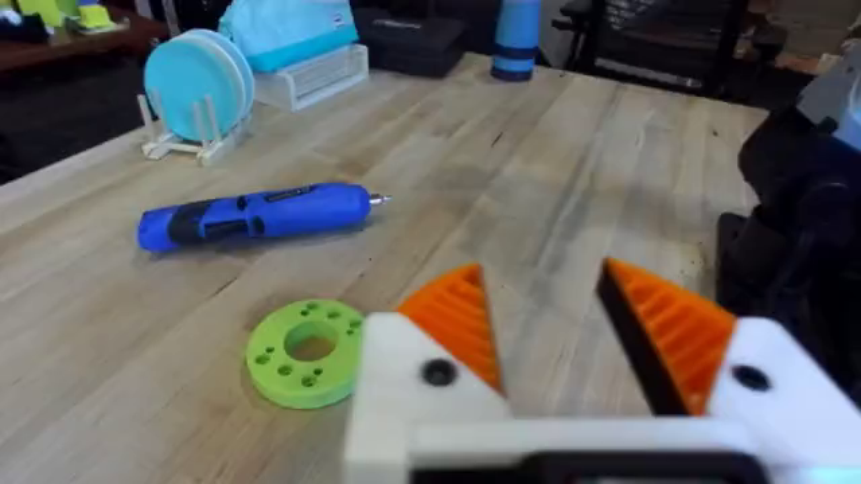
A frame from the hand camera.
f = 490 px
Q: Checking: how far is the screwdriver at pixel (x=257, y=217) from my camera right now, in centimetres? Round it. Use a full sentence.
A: The screwdriver at pixel (x=257, y=217) has a depth from the camera of 44 centimetres.
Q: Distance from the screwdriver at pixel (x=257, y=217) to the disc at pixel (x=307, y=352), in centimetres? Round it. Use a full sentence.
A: The vector from the disc at pixel (x=307, y=352) to the screwdriver at pixel (x=257, y=217) has a length of 15 centimetres.
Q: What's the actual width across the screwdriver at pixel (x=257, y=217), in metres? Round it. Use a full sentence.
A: A gripper closing on the screwdriver at pixel (x=257, y=217) needs an opening of about 0.04 metres.
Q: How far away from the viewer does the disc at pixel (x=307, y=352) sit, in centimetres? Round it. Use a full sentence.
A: Seen from the camera, the disc at pixel (x=307, y=352) lies at a depth of 36 centimetres.
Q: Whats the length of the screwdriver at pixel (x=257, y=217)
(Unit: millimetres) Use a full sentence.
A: The overall length of the screwdriver at pixel (x=257, y=217) works out to 225 millimetres.
